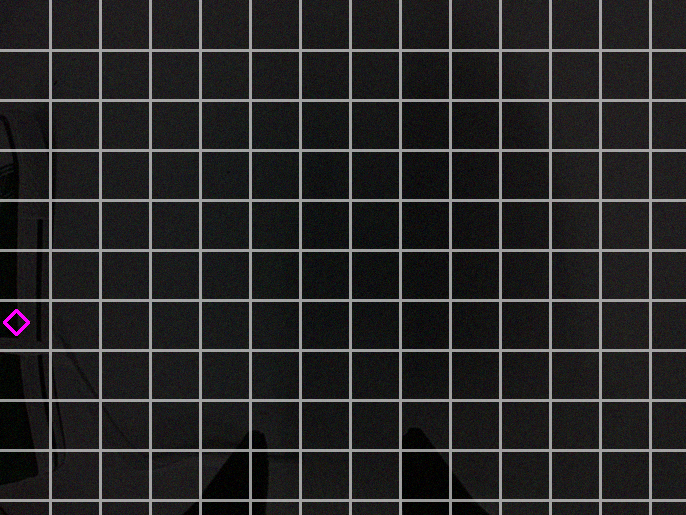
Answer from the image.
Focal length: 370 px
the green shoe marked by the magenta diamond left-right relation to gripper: Left.
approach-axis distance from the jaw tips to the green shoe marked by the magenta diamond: 7cm.
